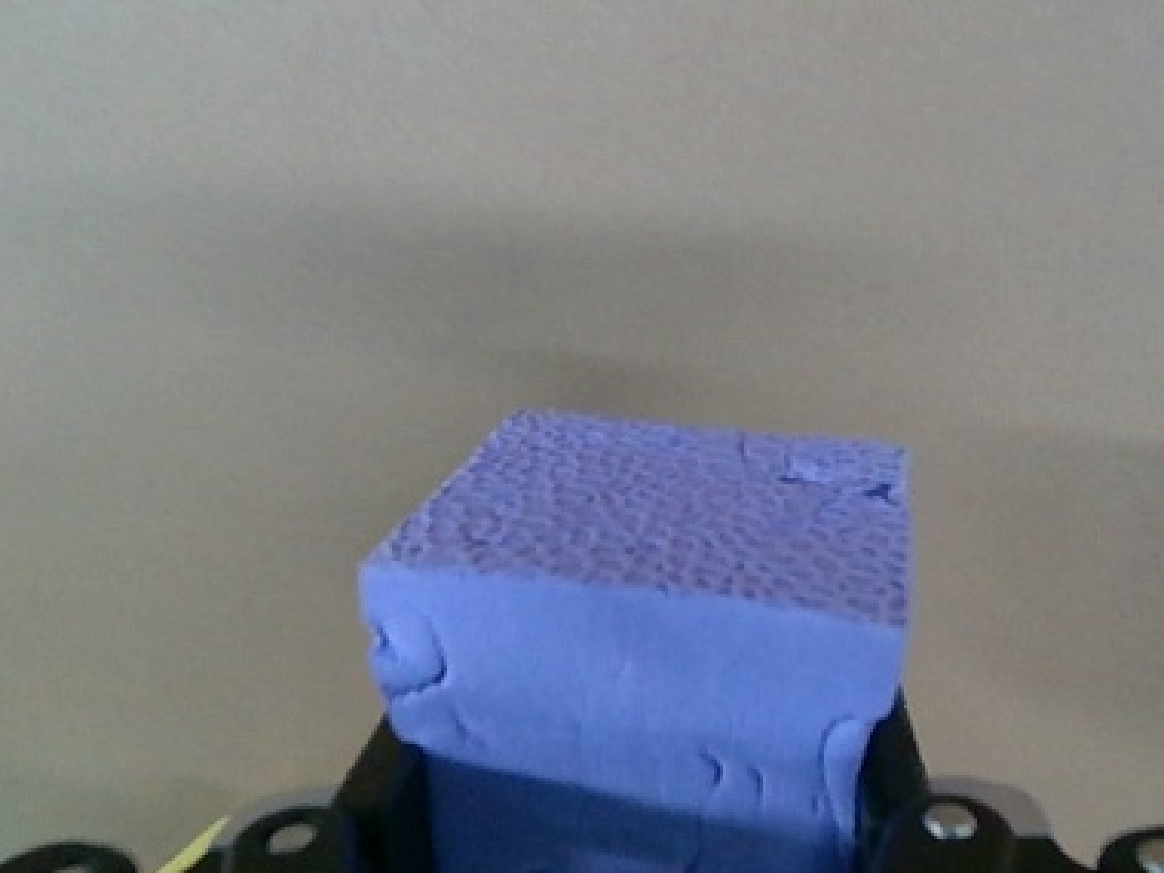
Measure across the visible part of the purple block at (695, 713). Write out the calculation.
True size ~ 5.4 cm
Edge pixels: (390, 713), (886, 713)
Size in the image = 886 - 390 = 496 px
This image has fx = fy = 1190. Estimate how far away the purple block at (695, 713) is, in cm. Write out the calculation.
Distance from the camera = focal length * true size / size in the image = 1190 * 5.4 / 496 = 13.0 cm
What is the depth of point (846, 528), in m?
0.147
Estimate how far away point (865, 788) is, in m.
0.125
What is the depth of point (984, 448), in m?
0.305
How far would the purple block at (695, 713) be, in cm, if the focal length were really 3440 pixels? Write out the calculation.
Distance from the camera = focal length * true size / size in the image = 3440 * 5.4 / 496 = 37.5 cm
